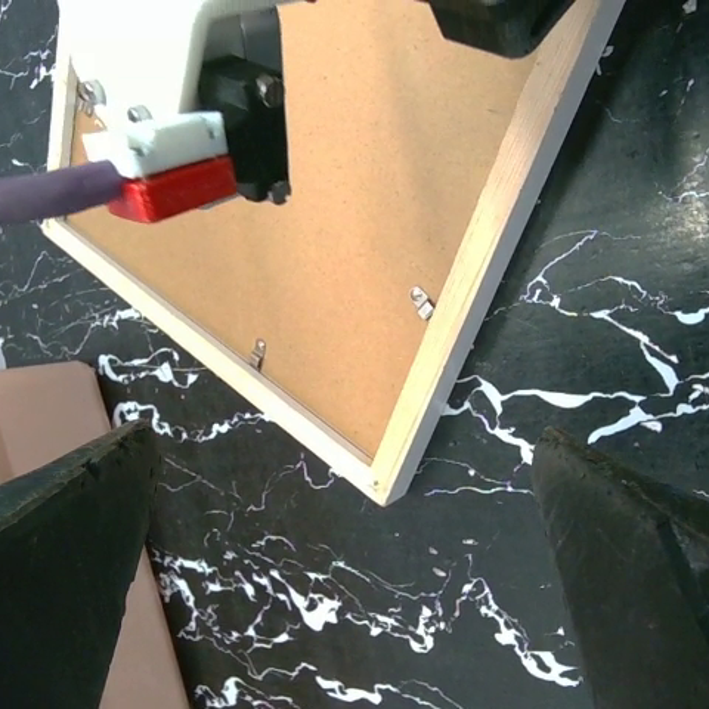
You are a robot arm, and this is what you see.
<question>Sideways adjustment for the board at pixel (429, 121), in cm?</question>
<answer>right: 3 centimetres</answer>
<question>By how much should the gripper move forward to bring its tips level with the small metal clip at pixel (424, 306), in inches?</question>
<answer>roughly 5 inches</answer>
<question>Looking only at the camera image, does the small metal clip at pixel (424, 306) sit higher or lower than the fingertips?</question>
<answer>higher</answer>
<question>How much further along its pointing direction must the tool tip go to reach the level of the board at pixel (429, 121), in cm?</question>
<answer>roughly 17 centimetres</answer>
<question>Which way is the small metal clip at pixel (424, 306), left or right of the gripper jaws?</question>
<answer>right</answer>
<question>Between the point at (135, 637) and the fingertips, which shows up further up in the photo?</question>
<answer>the fingertips</answer>
